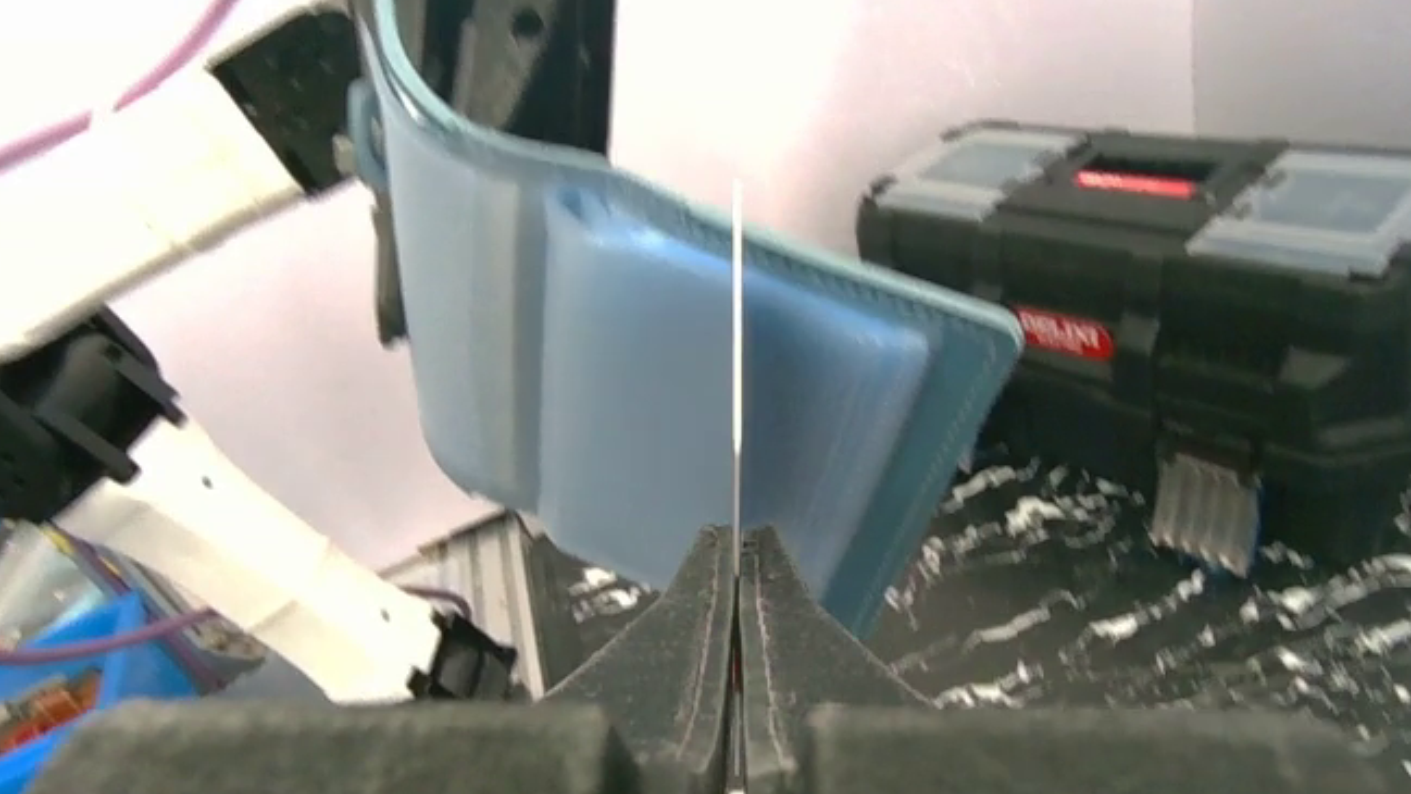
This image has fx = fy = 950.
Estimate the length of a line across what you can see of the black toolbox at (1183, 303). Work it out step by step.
Real span: about 28.3 cm
Endpoints: (1169, 545), (1194, 141)
Span in pixels = sqrt((1194 - 1169)^2 + (545 - 141)^2) = 405 px
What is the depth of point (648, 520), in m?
0.19
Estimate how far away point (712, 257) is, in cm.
15.2
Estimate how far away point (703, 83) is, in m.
0.76
